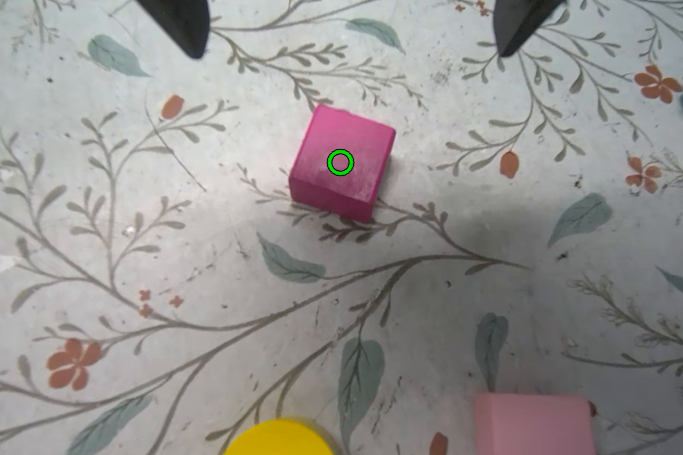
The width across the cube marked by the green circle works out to 29 millimeters.
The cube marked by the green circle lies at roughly 130 millimeters from the camera.
